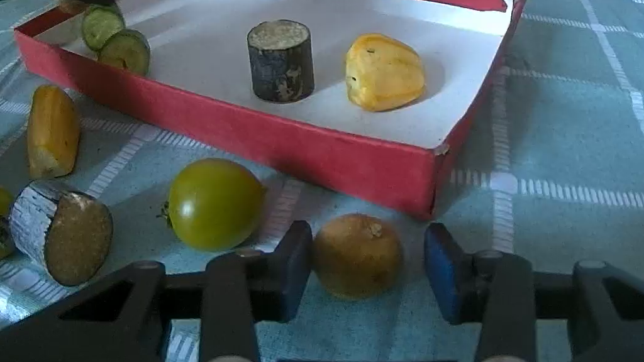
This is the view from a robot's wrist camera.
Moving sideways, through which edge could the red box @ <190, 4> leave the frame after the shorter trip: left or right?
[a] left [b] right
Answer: [a] left
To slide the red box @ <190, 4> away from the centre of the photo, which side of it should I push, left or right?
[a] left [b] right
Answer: [b] right
